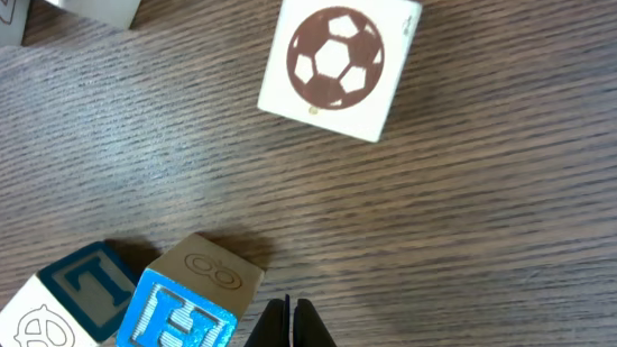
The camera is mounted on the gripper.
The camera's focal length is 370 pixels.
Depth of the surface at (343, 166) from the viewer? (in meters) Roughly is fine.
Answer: around 0.11 meters
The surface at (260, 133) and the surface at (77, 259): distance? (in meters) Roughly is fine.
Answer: around 0.07 meters
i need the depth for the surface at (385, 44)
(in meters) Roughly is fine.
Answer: around 0.08 meters
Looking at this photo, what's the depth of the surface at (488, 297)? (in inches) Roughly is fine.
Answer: around 5 inches
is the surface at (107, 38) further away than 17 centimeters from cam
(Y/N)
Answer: N
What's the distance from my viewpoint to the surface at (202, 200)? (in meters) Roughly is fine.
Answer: around 0.12 meters
